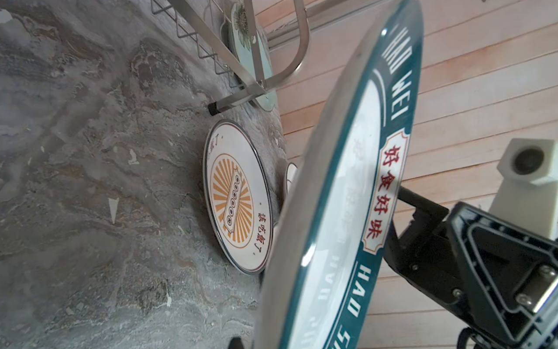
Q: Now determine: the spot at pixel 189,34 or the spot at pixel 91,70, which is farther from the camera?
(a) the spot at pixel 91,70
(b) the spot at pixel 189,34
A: (b) the spot at pixel 189,34
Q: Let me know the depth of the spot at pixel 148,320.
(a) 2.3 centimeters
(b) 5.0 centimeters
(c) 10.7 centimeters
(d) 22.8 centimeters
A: (d) 22.8 centimeters
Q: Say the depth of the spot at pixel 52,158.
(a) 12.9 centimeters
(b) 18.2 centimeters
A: (b) 18.2 centimeters
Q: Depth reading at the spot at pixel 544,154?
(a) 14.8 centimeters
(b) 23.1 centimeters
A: (b) 23.1 centimeters
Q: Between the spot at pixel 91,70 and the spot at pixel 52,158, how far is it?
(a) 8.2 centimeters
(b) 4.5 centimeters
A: (a) 8.2 centimeters
